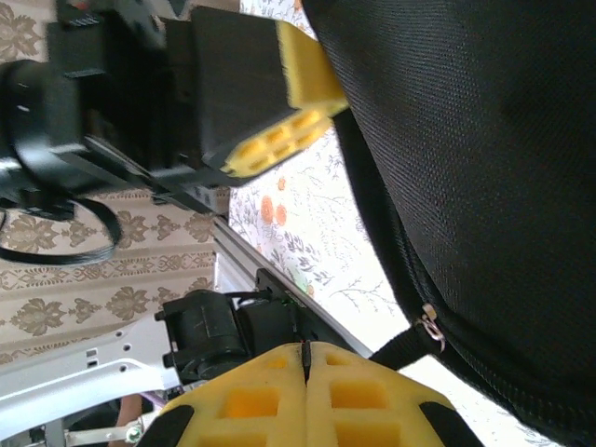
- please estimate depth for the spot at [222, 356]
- The depth is 34.3 centimeters.
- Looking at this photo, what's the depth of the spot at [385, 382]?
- 7.0 centimeters, roughly.
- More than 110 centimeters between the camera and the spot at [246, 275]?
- No
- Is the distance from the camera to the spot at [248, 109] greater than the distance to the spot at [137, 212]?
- No
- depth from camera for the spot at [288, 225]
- Somewhere near 44.6 centimeters.
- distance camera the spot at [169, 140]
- I'd say 13.4 centimeters.
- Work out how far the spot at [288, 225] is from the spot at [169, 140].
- I get 31.6 centimeters.
